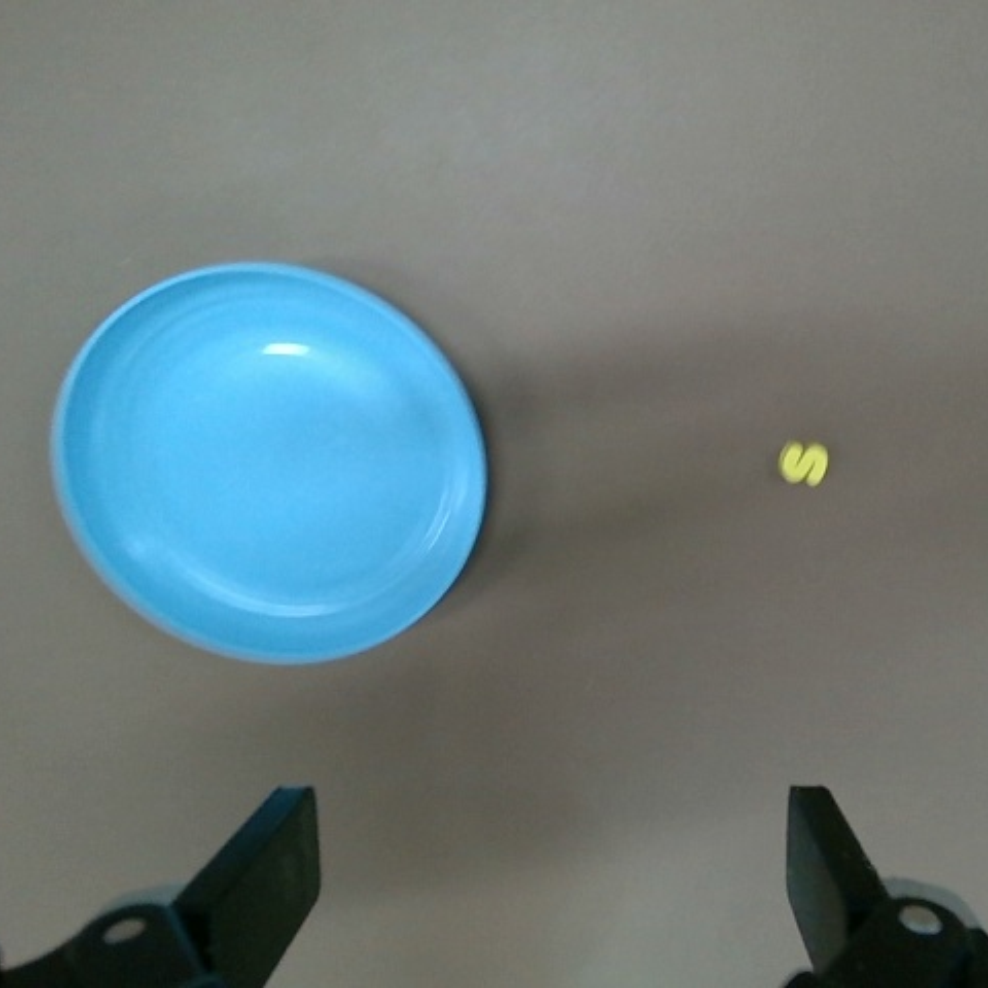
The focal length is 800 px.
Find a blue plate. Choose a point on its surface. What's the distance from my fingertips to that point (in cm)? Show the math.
Where the fingertips would meet: pixel (555, 804), depth ≈ 16.4 cm
Blue plate: pixel (266, 447), depth ≈ 39.6 cm
Ahead = object depth − fingertip depth = 39.6 − 16.4 = 23.2 cm
Right of the fingertips ≈ -15.9 cm
Down from the fingertips ≈ -9.0 cm
Total distance = √(ahead² + right² + down²) = √(23.2² + (-15.9)² + (-9.0)²) = 29.5 cm
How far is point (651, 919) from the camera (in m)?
0.519
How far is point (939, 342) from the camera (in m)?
0.422
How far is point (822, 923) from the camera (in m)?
0.124
